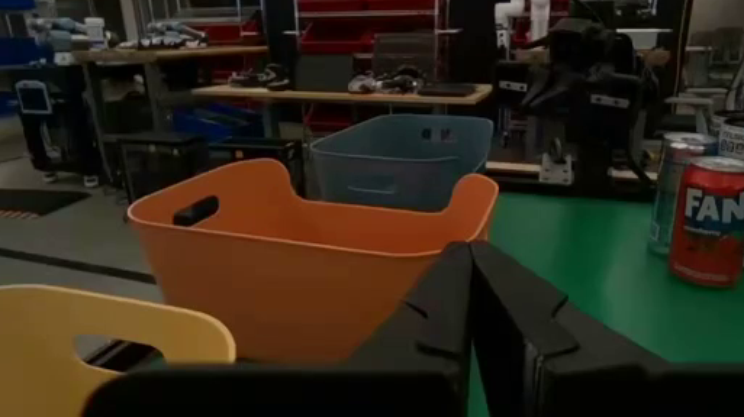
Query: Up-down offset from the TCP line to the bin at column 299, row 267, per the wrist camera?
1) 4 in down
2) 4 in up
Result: 1
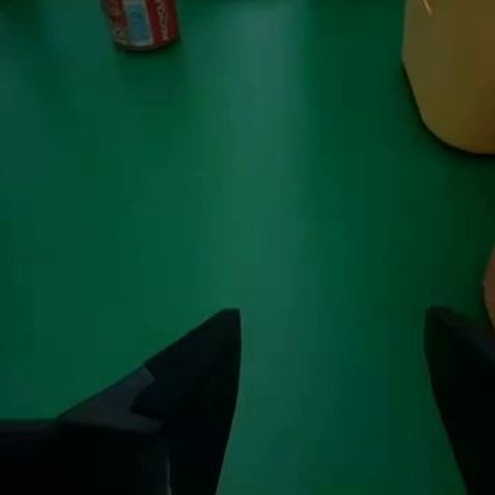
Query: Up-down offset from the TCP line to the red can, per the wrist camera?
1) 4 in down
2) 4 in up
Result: 2
